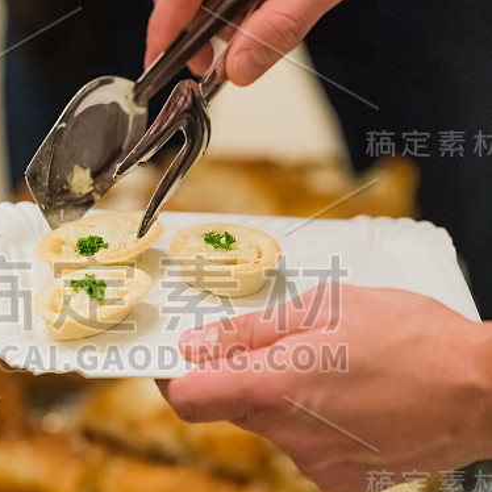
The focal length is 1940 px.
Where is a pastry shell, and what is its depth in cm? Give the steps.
Pixel: (101, 229)
Edge pixels: (37, 251), (162, 229)
Size in pixels = sqrt((162 - 37)**2 + (251 - 229)**2) = 127 px
Real size ~ 4.5 cm
Depth = focal length * real size / size in pixels = 1940 * 4.5 / 127 = 68.7 cm
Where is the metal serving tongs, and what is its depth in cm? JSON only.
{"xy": [125, 101], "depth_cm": 69.4}
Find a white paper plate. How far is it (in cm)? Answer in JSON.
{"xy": [188, 305], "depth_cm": 68.8}
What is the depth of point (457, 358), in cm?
68.1
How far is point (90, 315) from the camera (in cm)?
66.8
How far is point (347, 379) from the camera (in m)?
0.688
